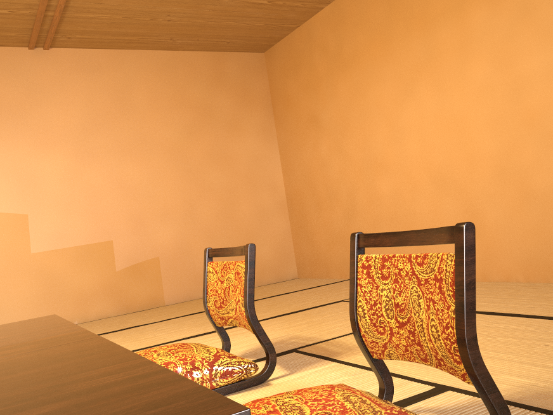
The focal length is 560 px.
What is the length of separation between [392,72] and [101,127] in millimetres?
2699

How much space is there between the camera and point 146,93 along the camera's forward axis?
550cm

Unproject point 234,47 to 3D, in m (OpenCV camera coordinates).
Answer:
(-0.43, -1.67, 5.87)

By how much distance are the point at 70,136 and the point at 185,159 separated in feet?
3.61

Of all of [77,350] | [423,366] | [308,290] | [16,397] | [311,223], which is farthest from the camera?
[311,223]

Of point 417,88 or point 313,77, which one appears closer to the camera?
point 417,88

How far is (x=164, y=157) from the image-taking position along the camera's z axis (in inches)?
218

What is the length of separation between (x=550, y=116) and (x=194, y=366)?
2.57 m

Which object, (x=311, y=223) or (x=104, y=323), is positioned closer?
(x=104, y=323)

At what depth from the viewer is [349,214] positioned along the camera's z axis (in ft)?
17.0

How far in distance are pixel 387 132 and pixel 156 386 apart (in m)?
3.90

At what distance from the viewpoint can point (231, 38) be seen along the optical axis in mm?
5581

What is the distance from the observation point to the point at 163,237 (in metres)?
5.44

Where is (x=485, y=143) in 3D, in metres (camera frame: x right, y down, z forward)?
(1.40, -0.43, 3.76)

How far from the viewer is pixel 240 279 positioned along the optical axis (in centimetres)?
230

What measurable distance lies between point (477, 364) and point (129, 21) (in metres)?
4.41

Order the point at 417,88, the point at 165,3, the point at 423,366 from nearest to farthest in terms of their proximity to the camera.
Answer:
the point at 423,366 < the point at 417,88 < the point at 165,3

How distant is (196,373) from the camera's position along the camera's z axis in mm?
2036

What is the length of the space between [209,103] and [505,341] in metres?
4.23

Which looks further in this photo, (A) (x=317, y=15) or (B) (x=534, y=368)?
(A) (x=317, y=15)

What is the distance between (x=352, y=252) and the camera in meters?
1.64

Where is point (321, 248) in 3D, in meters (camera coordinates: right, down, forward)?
(0.46, 0.41, 5.64)

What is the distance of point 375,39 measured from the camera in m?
4.60
